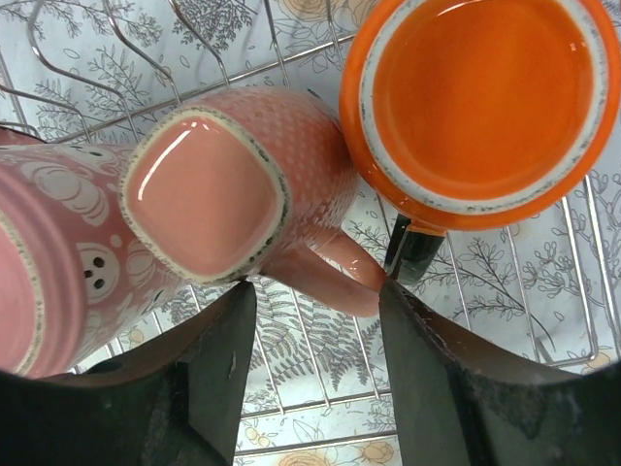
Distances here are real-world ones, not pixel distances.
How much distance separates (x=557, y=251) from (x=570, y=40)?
0.492 ft

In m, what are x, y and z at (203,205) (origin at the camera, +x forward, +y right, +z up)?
(0.124, -0.031, 0.008)

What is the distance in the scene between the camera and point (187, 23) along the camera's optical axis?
24.5cm

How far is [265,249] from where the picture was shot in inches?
4.94

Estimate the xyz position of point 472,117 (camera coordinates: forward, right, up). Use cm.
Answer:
(12.5, 4.8, 3.4)

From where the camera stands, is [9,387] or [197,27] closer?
[9,387]

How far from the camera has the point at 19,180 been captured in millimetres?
127

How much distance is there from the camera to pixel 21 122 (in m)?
0.281

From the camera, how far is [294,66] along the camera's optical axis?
0.241 metres

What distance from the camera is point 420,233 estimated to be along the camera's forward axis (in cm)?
14.3

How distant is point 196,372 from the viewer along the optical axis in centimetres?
7.9

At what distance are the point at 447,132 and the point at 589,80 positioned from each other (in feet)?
0.131

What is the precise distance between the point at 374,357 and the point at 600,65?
0.200m

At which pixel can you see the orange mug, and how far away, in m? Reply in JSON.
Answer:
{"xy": [481, 97], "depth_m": 0.123}

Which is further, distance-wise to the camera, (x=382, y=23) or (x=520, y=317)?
(x=520, y=317)

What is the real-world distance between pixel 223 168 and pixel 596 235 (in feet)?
0.694

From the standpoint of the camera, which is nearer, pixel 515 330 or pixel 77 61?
pixel 515 330

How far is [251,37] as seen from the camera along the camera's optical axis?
0.243 m
